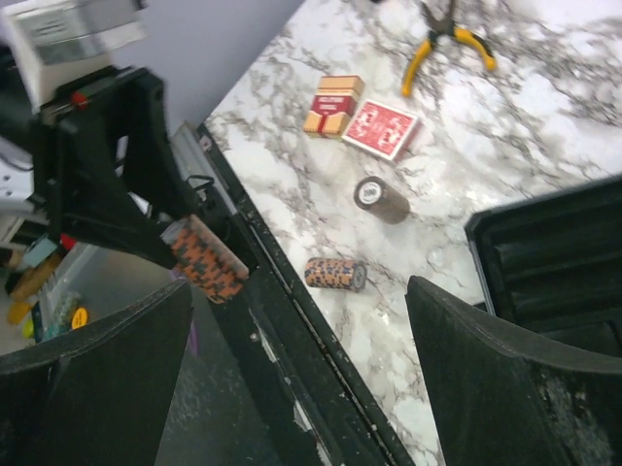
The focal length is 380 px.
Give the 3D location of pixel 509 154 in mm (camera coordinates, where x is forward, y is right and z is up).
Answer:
(420, 217, 90)

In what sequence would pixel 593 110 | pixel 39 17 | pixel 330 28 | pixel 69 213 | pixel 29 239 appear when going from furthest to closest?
pixel 29 239 → pixel 330 28 → pixel 593 110 → pixel 69 213 → pixel 39 17

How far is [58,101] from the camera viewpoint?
0.688 ft

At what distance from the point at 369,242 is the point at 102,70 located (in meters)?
0.344

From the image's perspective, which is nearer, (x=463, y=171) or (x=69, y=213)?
(x=69, y=213)

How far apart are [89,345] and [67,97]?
18.7cm

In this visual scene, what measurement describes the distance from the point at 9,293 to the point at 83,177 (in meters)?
3.291

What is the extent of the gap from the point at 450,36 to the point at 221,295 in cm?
44.3

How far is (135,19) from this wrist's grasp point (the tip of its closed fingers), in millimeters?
162

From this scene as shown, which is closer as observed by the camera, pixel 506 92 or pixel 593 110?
pixel 593 110

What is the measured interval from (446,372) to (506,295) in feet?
0.900

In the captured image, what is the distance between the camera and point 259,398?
0.515m

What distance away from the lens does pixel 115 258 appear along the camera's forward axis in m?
0.795

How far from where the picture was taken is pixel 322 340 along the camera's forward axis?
497 mm

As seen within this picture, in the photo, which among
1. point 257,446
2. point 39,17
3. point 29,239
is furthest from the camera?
point 29,239

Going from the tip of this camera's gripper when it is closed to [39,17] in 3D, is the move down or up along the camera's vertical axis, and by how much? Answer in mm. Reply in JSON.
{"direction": "up", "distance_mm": 120}

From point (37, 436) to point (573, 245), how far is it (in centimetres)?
39.8

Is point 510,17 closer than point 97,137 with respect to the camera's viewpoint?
No

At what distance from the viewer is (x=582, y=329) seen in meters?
0.328

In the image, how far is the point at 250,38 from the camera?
714 millimetres

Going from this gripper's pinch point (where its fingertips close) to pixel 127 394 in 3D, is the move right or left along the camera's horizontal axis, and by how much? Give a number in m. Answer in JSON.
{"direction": "left", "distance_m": 0.042}

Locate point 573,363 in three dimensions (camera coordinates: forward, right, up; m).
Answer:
(0.061, 0.042, -0.021)

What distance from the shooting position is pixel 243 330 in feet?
1.835

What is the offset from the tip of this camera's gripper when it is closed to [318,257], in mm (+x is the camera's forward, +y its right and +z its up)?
(338, 11, -8)

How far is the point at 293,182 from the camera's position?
22.93 inches

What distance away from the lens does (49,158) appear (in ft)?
0.741

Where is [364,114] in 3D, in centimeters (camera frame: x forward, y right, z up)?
(51.9, 6.9, 16.6)
